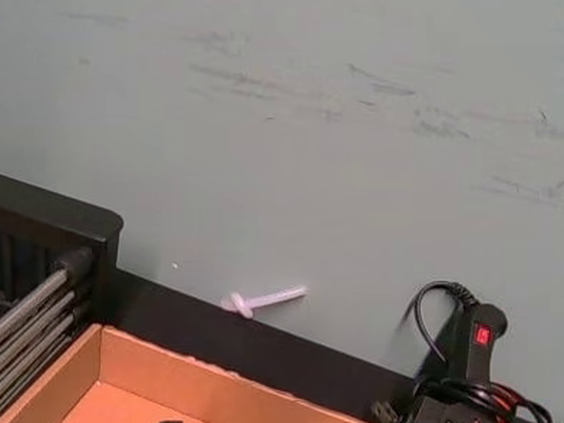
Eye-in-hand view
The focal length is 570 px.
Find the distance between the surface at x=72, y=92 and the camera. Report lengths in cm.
Around 39.4 centimeters.
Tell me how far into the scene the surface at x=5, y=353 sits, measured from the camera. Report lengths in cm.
Its depth is about 24.2 centimeters.
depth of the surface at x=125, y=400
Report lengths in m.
0.310 meters, roughly.
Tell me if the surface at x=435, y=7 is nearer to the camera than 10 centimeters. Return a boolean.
False
